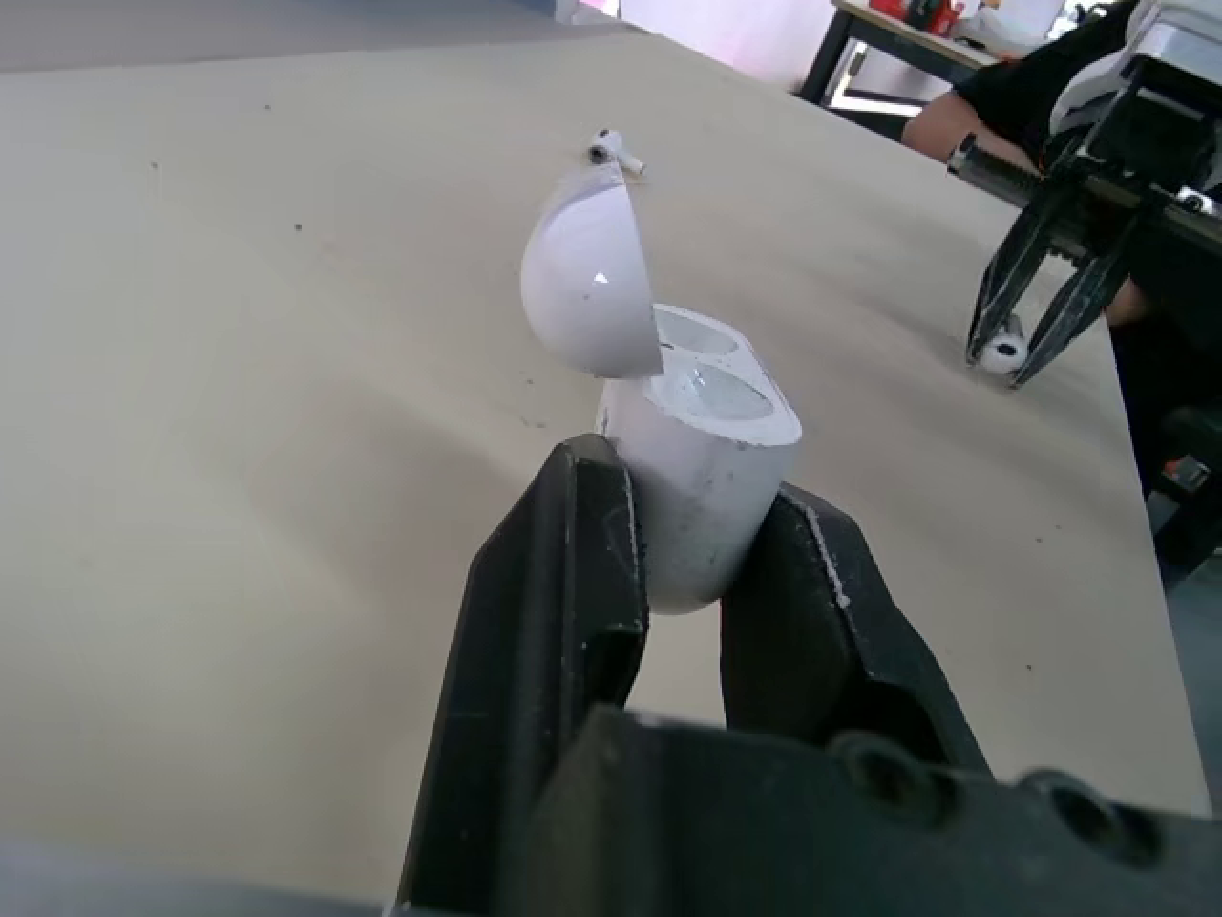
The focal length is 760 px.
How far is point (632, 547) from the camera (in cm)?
6.9
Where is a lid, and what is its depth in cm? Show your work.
Location: (587, 297)
Opposite edges: (522, 292), (643, 265)
Size in pixels = √((643 - 522)² + (292 - 265)²) = 124 px
Actual size ≈ 1.3 cm
Distance from the camera = focal length · actual size / size in pixels = 760 · 1.3 / 124 = 8.0 cm
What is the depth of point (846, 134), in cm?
55.5
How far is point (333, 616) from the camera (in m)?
0.12
